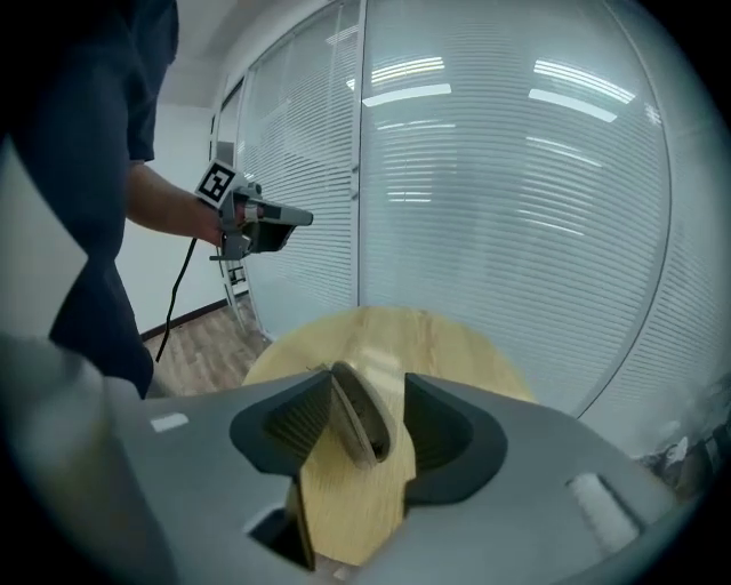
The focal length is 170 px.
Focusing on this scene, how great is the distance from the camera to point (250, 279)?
1.322m

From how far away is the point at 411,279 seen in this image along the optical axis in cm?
60.2

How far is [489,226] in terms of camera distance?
422mm

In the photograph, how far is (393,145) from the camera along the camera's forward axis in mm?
475

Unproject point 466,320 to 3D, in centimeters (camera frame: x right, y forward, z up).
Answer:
(34.1, 54.2, -10.2)

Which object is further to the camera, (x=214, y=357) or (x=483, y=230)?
(x=214, y=357)

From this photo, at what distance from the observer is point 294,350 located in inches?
16.58

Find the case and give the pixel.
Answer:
[363,421]

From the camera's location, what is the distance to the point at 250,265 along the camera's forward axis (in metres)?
1.248

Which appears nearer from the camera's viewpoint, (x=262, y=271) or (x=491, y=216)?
(x=491, y=216)

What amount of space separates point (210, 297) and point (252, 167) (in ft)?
6.283

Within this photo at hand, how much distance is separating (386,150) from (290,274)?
80.2 centimetres

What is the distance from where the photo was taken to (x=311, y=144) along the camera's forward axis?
62.4 cm

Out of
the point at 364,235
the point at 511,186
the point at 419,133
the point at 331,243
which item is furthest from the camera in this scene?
the point at 331,243

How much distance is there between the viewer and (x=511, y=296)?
1.450 feet

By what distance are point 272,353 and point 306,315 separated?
0.636 meters

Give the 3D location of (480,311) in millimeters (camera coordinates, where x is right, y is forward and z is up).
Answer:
(371, 507, -67)

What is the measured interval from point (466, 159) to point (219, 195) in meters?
0.598
